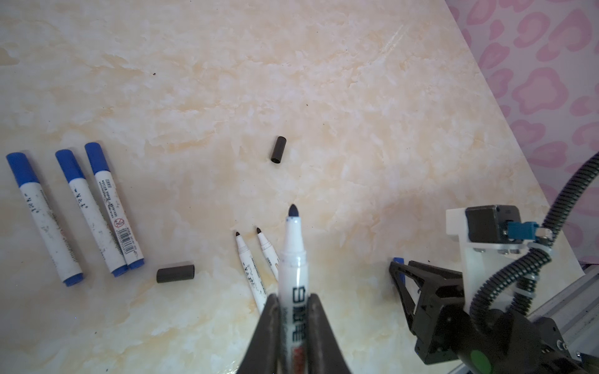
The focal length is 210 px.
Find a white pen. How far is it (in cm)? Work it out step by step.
Location: (293, 252)
Endpoints: (278, 289), (308, 289)
Span in pixels = 308 - 278 = 30 px
Real span ~ 1.2 cm
Depth = focal length * real span / span in pixels = 210 * 1.2 / 30 = 8.4 cm
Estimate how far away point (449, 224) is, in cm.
21.3
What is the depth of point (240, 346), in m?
0.22
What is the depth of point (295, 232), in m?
0.09
